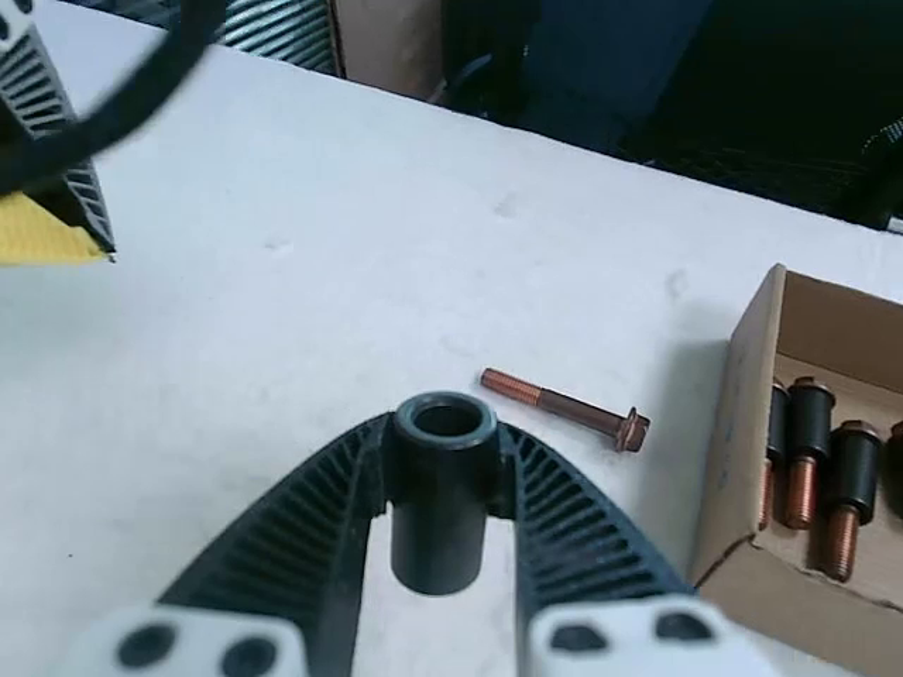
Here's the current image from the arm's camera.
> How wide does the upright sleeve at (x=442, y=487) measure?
2.1 centimeters
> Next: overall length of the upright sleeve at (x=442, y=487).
4.3 centimeters
